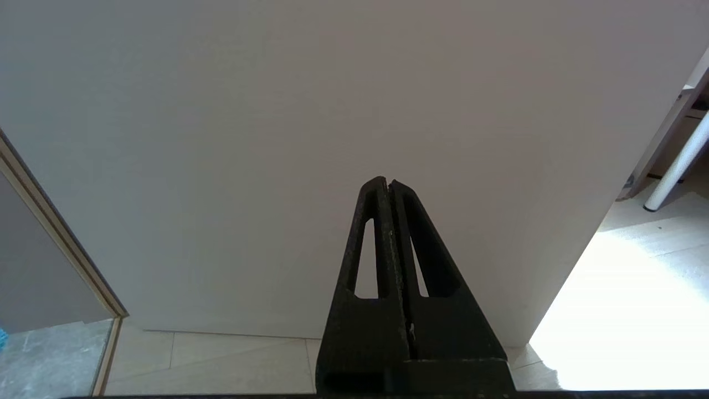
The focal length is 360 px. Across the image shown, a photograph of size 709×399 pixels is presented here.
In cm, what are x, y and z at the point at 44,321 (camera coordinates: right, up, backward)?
(-76.8, -28.3, -87.7)

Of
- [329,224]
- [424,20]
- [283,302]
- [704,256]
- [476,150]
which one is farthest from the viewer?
[704,256]

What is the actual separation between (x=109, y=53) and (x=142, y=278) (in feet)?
1.515

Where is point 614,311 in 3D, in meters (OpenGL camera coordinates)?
(0.693, -0.279, -0.948)

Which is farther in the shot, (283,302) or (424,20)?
(283,302)

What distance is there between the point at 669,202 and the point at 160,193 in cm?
159.5

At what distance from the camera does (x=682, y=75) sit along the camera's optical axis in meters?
0.443

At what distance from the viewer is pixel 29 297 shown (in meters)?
0.807

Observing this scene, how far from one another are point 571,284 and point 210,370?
977 mm

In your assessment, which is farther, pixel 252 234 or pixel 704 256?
pixel 704 256

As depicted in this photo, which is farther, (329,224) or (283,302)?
(283,302)

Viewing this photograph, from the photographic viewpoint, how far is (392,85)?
45.0 centimetres

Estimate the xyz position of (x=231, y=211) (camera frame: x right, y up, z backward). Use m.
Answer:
(-0.204, -0.008, -0.594)

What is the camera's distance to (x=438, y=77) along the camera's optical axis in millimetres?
442

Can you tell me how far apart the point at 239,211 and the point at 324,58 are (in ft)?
0.962

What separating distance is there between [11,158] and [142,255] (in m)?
0.245

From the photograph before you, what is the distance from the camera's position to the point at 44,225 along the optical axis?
0.645 m

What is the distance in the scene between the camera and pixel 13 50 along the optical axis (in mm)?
423

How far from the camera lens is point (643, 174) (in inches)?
48.96

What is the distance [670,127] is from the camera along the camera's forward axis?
1.131m

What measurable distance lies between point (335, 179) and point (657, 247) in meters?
1.146

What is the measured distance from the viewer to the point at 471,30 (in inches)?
15.98

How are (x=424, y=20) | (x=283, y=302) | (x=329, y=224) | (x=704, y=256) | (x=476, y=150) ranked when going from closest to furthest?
(x=424, y=20) → (x=476, y=150) → (x=329, y=224) → (x=283, y=302) → (x=704, y=256)
